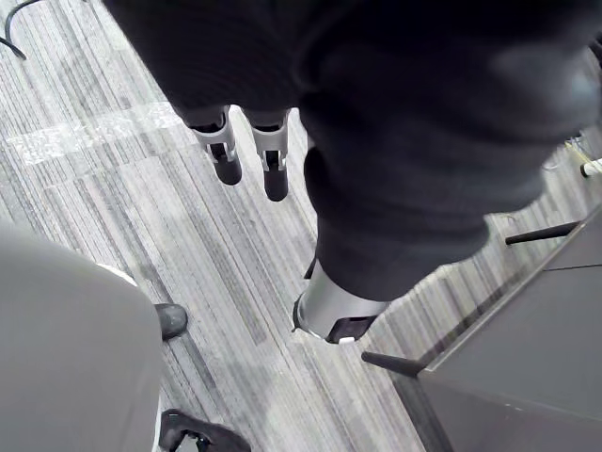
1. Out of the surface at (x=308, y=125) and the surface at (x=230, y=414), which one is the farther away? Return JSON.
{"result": "surface at (x=230, y=414)"}
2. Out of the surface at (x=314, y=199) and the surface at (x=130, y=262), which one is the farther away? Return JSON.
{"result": "surface at (x=130, y=262)"}
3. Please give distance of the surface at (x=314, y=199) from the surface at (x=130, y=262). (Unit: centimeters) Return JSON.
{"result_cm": 59.7}
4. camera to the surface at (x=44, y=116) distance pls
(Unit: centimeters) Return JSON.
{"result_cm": 51.8}
